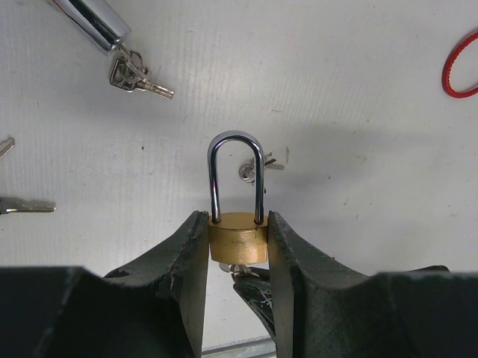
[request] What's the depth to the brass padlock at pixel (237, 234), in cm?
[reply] Approximately 14.5 cm.
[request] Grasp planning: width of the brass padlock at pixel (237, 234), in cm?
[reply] Approximately 2.6 cm.
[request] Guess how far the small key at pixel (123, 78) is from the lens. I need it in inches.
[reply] Approximately 7.2 in.
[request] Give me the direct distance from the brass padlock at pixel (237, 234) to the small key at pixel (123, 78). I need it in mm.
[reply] Approximately 121 mm.
